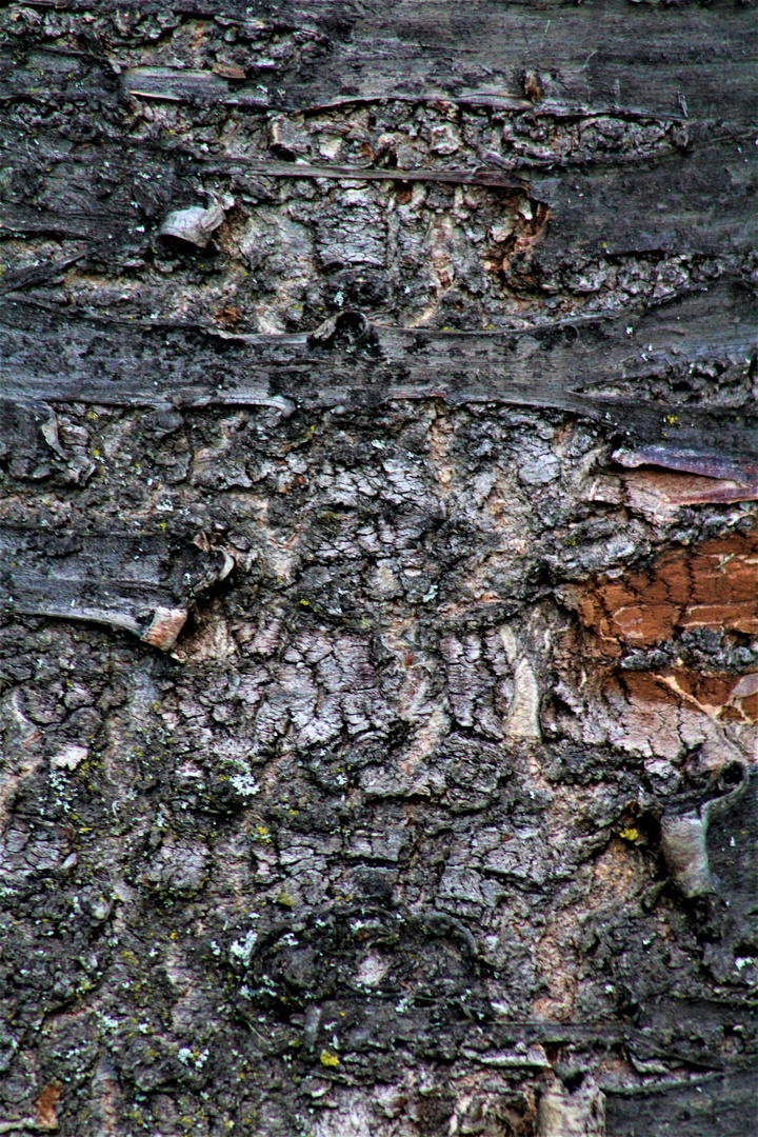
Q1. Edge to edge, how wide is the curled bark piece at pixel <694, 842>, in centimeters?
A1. 1.2 cm.

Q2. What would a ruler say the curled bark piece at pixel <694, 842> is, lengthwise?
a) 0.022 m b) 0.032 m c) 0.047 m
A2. b

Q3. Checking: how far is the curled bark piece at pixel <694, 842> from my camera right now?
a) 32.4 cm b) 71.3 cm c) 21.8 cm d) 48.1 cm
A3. c

